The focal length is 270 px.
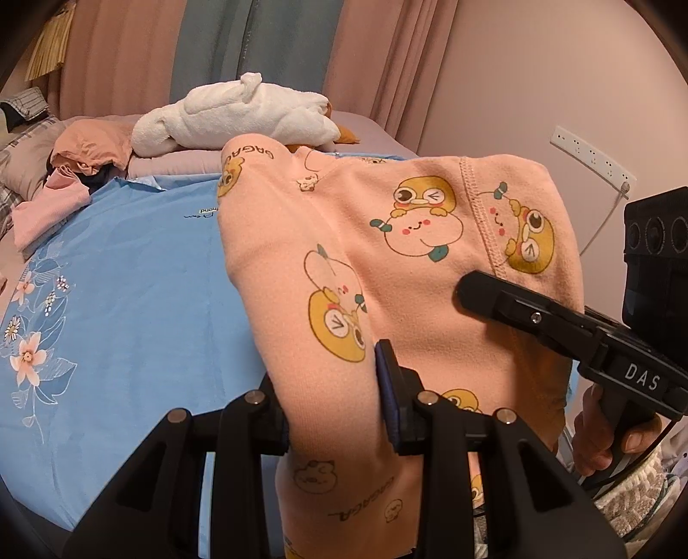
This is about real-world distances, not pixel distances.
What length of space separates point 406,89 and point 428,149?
1.367ft

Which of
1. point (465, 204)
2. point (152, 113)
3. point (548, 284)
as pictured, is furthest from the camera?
point (152, 113)

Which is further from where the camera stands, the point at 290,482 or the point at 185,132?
the point at 185,132

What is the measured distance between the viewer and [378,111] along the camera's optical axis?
1.313 metres

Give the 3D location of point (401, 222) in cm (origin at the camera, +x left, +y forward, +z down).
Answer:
(-2.8, 12.7, -2.9)

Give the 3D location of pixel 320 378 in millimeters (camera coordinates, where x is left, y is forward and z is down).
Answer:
(7, 73, 28)

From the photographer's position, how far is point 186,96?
0.461 meters

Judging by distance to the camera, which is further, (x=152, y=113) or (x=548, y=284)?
(x=152, y=113)

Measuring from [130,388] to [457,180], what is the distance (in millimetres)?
362

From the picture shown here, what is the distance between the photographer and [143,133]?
45.2 cm

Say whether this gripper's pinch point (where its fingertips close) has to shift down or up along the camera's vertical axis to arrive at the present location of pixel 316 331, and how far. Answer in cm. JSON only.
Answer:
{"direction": "up", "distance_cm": 1.9}

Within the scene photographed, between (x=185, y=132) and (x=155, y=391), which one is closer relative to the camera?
(x=155, y=391)

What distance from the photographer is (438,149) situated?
1.387 meters

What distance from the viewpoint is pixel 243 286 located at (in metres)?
0.086

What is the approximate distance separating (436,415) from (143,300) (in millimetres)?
397

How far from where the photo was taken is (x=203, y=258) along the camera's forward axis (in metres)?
0.396

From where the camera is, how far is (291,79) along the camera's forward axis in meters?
1.045

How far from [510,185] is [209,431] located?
160 mm

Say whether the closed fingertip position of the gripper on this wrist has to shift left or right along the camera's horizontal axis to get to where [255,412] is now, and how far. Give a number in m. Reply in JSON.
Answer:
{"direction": "left", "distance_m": 0.026}

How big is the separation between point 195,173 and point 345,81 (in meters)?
1.062

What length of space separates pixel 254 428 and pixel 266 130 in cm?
70.0

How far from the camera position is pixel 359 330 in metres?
0.098

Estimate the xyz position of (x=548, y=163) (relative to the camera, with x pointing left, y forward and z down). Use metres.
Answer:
(-0.888, 0.819, -0.516)

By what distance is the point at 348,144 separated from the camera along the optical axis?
0.878 metres

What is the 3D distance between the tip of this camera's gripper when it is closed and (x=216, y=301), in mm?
276

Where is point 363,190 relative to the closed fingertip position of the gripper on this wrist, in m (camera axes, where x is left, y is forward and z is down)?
(-0.009, 0.003, -0.083)

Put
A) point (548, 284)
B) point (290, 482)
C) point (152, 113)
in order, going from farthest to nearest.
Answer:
1. point (152, 113)
2. point (548, 284)
3. point (290, 482)
